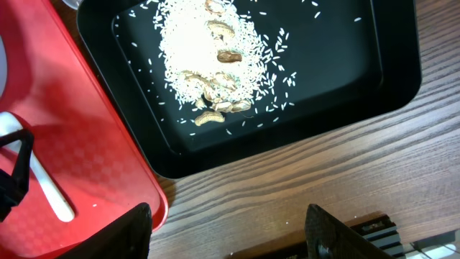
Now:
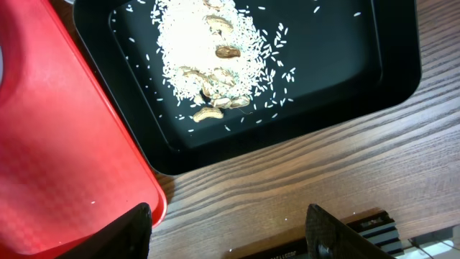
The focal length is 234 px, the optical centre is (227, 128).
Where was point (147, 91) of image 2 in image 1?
[149, 94]
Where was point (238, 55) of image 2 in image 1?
[240, 59]
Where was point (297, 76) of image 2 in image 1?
[298, 80]
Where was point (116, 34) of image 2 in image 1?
[119, 39]
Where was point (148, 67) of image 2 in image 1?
[150, 71]
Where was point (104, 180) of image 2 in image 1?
[106, 184]
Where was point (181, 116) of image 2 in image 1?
[183, 120]
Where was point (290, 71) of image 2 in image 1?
[291, 75]
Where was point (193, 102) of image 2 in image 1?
[195, 106]
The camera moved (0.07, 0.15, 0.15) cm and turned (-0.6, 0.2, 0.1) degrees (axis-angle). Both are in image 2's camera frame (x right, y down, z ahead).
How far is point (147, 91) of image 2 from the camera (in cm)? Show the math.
Same point in image 1: (149, 94)
Lens distortion: small
Corrected for the turn = (149, 94) rotated by (0.6, -0.2, -0.1) degrees = (148, 92)
Shift in x = 148 − 147 = 1 px, too small to triangulate
Depth by eye ≈ 25.4 cm
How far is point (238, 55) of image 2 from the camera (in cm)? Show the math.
Same point in image 1: (240, 59)
Lens distortion: small
Corrected for the turn = (240, 59) rotated by (0.6, -0.2, -0.1) degrees = (239, 56)
Shift in x = 239 − 238 = 1 px, too small to triangulate
Depth by eye ≈ 23.0 cm
